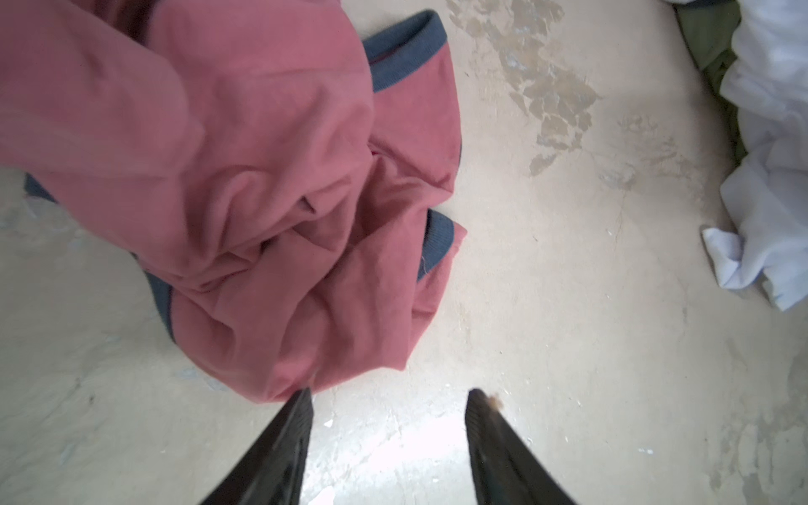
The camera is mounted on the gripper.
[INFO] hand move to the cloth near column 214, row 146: 2.7 inches left, 2.7 inches up, 2.3 inches forward
